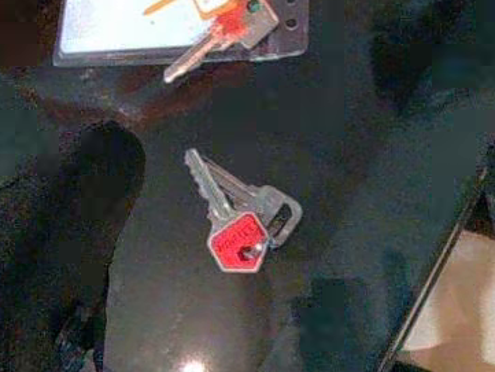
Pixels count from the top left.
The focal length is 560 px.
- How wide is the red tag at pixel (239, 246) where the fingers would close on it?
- About 22 millimetres
